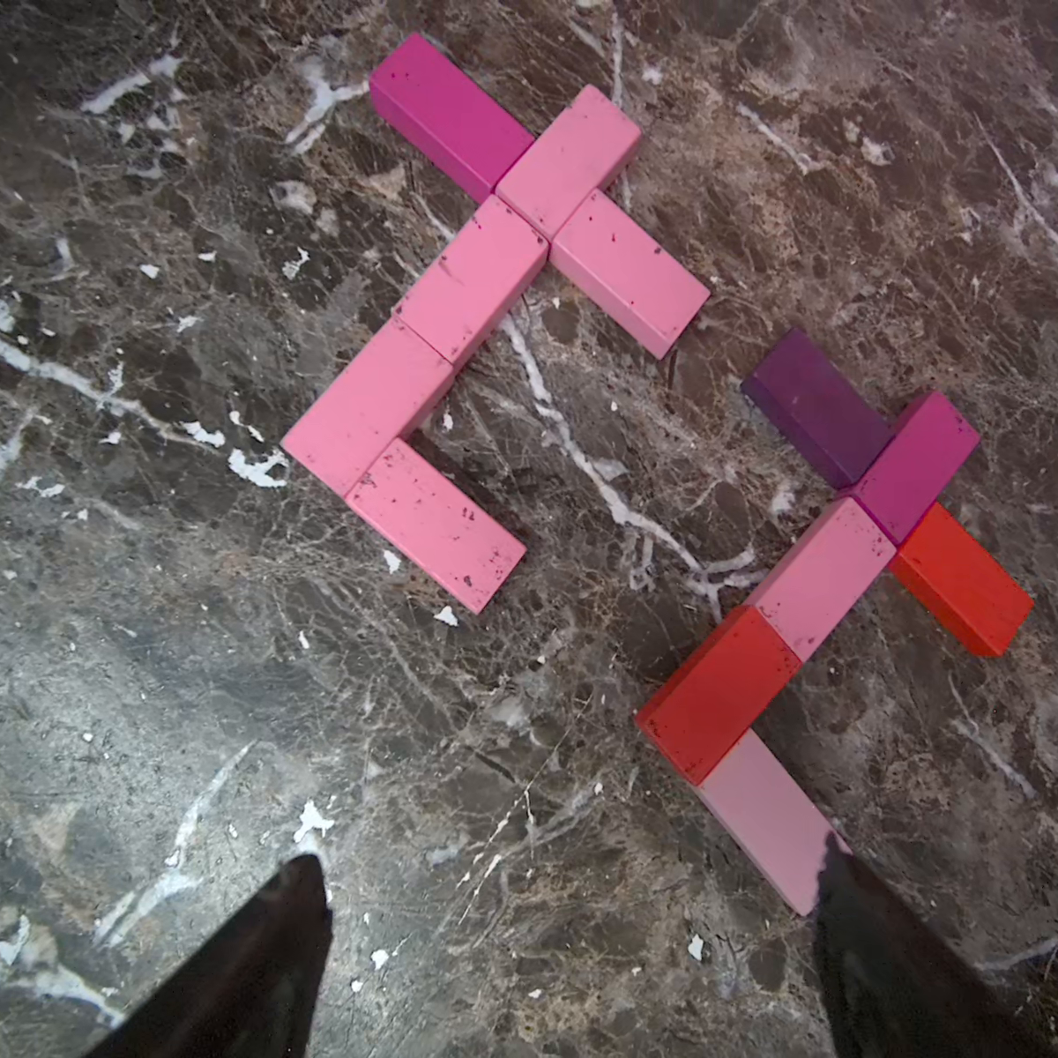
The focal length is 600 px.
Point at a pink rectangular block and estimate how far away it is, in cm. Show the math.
Pixel: (578, 156)
Opposite edges: (541, 136), (599, 189)
Size in the image = sqrt((599 - 541)^2 + (189 - 136)^2) = 79 px
Actual size ≈ 3.0 cm
Distance = focal length * actual size / size in the image = 600 * 3.0 / 79 = 22.8 cm
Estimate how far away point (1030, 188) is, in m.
0.293
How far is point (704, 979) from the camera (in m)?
0.225
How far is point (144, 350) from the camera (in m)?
0.216
